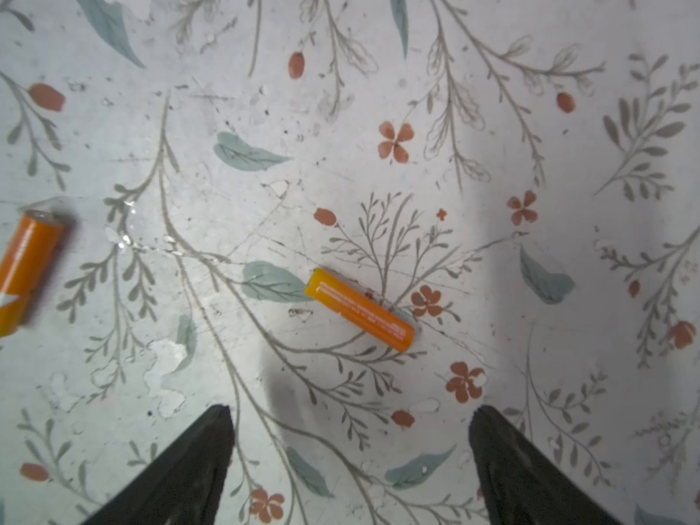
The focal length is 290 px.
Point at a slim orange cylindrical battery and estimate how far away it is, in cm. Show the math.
Location: (327, 290)
Endpoints: (310, 279), (411, 342)
Span in the image = √((411 − 310)² + (342 − 279)²) = 119 px
True span ≈ 4.2 cm
Depth = focal length × true span / span in the image = 290 × 4.2 / 119 = 10.2 cm
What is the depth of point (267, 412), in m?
0.118
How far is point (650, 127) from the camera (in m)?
0.112
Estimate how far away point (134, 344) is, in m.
0.111
